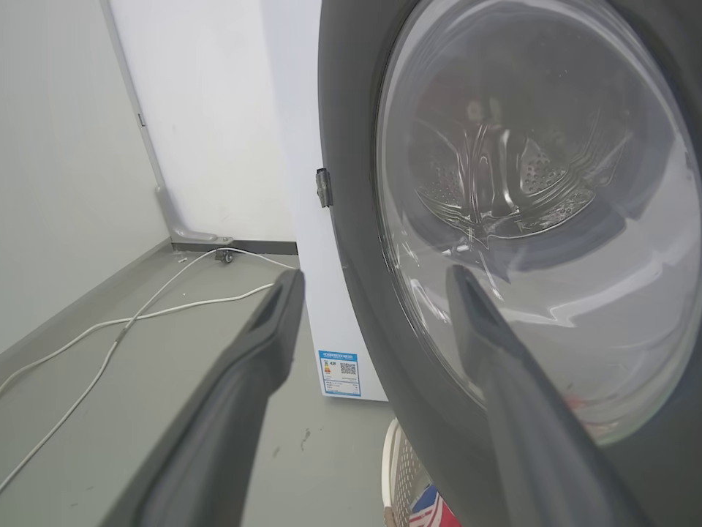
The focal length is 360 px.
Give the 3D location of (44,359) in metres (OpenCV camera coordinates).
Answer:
(-0.741, 0.231, 0.930)

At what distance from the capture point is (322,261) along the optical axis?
0.537 meters

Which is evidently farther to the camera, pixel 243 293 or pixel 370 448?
pixel 243 293

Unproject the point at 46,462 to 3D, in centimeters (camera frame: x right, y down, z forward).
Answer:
(-54.5, 35.6, 68.2)

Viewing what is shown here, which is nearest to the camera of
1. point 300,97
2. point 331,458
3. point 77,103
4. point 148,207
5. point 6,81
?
point 300,97

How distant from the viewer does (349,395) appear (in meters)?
0.683

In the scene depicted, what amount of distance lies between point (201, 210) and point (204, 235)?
87 mm

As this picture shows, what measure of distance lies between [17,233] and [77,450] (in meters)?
0.500

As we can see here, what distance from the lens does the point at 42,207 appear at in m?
0.900

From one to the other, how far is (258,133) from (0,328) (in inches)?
29.96

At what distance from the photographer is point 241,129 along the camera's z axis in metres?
1.094

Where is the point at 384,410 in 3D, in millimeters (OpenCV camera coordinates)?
(63, 279, 687)

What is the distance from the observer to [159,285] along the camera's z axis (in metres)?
1.201

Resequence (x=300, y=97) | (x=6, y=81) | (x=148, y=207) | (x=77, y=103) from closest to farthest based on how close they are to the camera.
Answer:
(x=300, y=97), (x=6, y=81), (x=77, y=103), (x=148, y=207)

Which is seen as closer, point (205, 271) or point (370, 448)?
point (370, 448)

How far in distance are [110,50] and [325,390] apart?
42.81 inches

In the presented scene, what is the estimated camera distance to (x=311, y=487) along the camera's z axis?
0.583 metres

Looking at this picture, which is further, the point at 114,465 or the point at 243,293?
the point at 243,293

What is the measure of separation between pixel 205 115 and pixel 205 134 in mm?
59

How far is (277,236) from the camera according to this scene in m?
1.275

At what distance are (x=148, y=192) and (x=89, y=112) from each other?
284 millimetres

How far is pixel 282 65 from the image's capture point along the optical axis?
410mm

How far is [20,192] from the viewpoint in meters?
0.848
